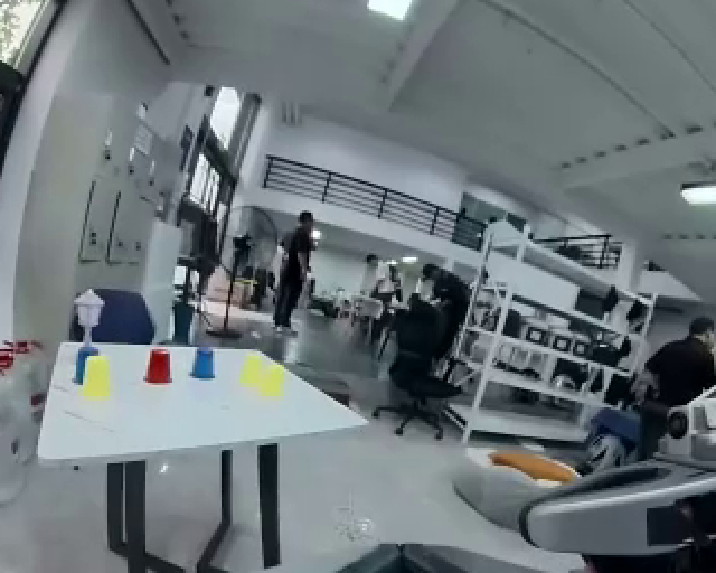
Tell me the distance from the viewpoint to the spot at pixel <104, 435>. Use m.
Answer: 0.483 m
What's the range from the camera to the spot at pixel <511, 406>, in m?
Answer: 3.485 m
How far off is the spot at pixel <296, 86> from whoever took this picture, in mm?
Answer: 2994 mm
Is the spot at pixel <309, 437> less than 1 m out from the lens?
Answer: yes
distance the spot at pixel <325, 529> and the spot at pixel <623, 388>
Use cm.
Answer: 384.0 cm
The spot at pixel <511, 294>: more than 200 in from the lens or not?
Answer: no
